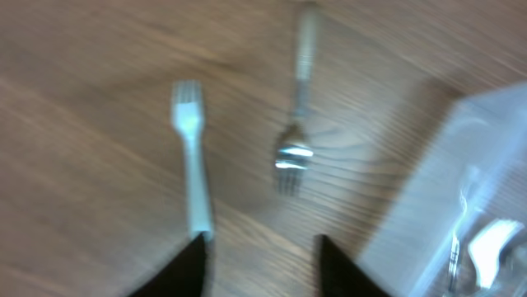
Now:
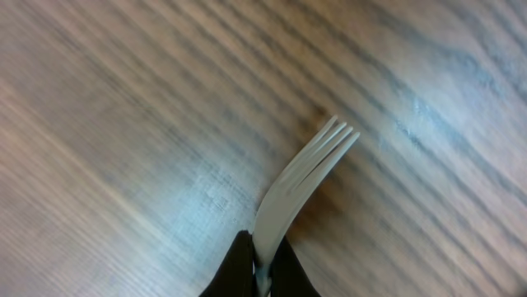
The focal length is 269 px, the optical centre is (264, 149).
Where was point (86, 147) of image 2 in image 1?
[108, 130]
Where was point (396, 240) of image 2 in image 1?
[235, 132]
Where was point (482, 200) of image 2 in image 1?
[256, 108]
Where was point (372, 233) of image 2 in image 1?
[226, 132]
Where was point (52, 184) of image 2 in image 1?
[91, 153]
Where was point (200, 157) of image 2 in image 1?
[157, 121]
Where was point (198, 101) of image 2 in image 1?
[153, 99]
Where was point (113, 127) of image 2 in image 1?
[119, 118]
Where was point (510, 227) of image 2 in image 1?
[267, 115]
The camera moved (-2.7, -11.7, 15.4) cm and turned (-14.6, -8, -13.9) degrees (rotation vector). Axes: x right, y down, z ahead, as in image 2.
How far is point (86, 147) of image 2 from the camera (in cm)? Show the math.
Match in image 1: (108, 130)
Lens distortion: small
With the camera's turn undone = (108, 130) rotated by (14.6, 8, 13.9) degrees = (163, 29)
Parallax in y = 29 − 147 = -118 px
Pixels from centre = 29 − 149 = -120 px
Depth = (focal length × move down − pixels from centre × move ahead) / parallax = (269 × (-11.7) − (-120) × 15.4) / (-118) = (-3147.3 − (-1848)) / (-118) = -1299.3 / (-118) = 11.0 cm
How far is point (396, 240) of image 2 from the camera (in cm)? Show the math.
Match in image 1: (235, 132)
Lens distortion: small
With the camera's turn undone = (235, 132) rotated by (14.6, 8, 13.9) degrees = (286, 59)
Parallax in y = 59 − 240 = -181 px
Pixels from centre = 59 − 149 = -90 px
Depth = (focal length × move down − pixels from centre × move ahead) / parallax = (269 × (-11.7) − (-90) × 15.4) / (-181) = (-3147.3 − (-1386)) / (-181) = -1761.3 / (-181) = 9.7 cm
